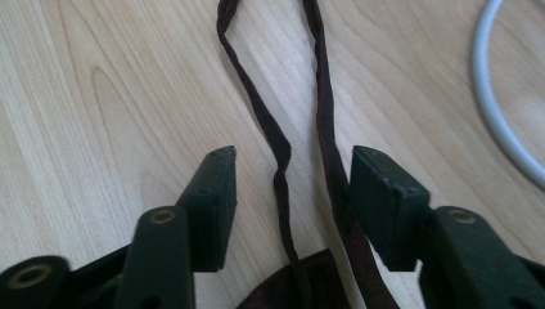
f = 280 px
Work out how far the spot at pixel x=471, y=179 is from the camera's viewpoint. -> 4.7 inches
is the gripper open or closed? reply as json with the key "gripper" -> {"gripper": "open"}
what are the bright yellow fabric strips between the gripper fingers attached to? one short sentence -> the strips aren't yellow, they're a very dark brown or black.
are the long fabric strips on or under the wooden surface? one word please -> on
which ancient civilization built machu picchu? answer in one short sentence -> the inca built machu picchu.
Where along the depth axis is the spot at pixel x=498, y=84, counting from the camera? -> 4.9 inches
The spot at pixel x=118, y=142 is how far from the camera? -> 5.0 inches
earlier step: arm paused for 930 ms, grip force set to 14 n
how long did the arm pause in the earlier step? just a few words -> 930 ms
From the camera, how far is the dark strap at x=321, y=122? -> 4.8 inches
